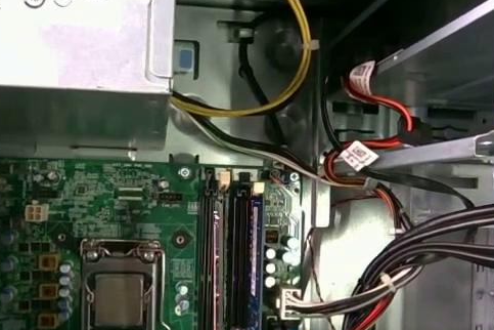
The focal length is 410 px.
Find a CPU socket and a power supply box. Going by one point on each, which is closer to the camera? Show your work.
CPU socket: at (123, 272), depth: about 25.4 cm
Power supply box: at (11, 44), depth: about 11.7 cm
Depths: 11.7 < 25.4
Answer: power supply box
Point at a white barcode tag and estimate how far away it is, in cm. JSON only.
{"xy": [357, 155], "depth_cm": 20.0}
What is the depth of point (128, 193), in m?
0.260
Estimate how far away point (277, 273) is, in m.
0.260
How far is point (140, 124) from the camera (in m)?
0.174
